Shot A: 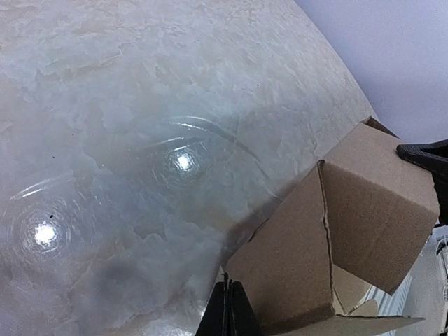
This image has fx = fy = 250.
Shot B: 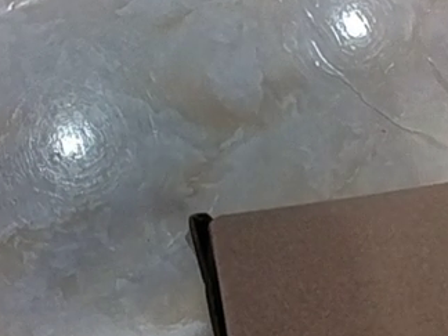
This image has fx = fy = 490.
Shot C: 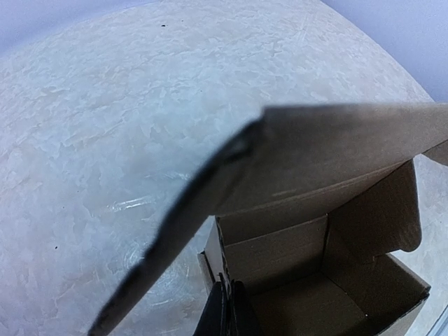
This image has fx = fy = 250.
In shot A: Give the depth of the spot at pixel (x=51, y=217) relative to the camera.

around 5.0 inches

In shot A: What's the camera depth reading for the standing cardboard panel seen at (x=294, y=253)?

around 3.7 inches

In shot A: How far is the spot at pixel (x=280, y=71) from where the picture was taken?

around 13.2 inches

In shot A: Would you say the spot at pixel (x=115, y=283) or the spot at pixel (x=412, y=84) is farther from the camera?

the spot at pixel (x=412, y=84)

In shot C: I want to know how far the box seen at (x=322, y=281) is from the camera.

around 7.9 inches

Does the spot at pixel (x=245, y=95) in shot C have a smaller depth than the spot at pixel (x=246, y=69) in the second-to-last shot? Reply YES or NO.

NO

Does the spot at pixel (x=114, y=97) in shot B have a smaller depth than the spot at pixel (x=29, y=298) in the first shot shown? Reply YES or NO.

NO

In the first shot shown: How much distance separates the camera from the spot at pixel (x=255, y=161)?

around 9.4 inches

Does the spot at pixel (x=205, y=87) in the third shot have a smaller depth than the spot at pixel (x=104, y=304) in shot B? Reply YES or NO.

NO

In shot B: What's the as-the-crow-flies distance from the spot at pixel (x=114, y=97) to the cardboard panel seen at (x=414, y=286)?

around 6.5 inches

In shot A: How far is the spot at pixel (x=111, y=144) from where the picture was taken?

around 6.6 inches

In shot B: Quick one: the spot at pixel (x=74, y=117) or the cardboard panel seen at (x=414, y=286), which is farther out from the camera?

the spot at pixel (x=74, y=117)

